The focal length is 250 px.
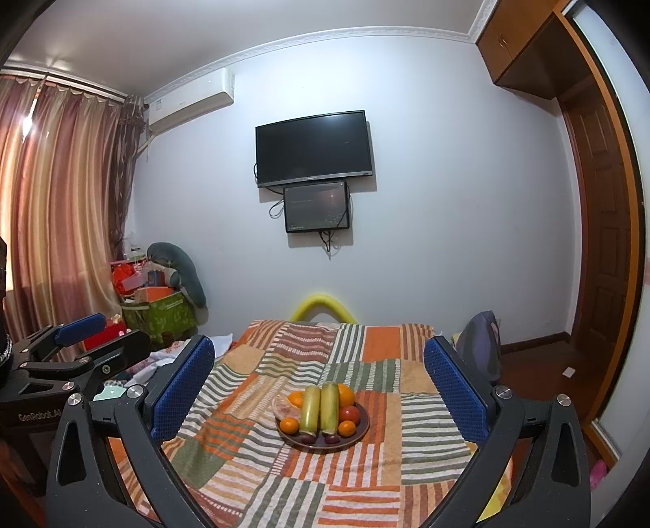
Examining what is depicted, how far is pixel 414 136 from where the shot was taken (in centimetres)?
135.0

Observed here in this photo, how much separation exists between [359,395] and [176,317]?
1.51m

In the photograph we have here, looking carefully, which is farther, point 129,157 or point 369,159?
point 129,157

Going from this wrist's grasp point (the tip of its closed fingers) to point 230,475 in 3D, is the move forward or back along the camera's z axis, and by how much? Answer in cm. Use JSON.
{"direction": "forward", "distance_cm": 17.3}

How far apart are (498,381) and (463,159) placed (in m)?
1.43

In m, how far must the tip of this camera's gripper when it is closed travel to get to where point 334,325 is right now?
0.82

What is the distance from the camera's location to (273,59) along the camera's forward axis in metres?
1.41

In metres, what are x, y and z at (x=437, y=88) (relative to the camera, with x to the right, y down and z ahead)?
(0.826, -1.242, 1.245)

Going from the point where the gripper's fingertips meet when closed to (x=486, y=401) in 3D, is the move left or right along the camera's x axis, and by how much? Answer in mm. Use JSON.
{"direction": "right", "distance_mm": 55}

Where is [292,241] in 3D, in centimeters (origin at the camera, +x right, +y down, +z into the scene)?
(-15.8, -18.2, 160.6)

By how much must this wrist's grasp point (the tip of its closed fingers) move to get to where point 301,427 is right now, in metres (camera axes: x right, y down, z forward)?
(-0.032, 0.262, 0.279)

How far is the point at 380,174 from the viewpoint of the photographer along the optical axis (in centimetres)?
143.5

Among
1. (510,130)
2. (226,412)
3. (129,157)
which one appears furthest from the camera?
(129,157)

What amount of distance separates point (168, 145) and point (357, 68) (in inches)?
64.23

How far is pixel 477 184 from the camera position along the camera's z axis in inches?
51.81

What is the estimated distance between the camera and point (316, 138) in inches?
55.17

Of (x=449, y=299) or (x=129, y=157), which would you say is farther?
(x=129, y=157)

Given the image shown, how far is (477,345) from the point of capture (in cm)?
123.8

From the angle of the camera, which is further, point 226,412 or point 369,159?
point 369,159

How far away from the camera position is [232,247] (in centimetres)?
169.0

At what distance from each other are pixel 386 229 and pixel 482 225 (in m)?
0.65

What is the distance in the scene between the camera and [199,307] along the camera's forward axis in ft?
5.63

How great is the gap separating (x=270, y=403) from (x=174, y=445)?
249 millimetres

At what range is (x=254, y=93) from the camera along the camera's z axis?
1.49 m

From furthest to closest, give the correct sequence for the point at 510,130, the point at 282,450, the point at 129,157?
the point at 129,157 > the point at 510,130 > the point at 282,450

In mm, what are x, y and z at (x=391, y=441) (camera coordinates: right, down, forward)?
(139, 323, 377)

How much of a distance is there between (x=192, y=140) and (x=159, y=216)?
2.250ft
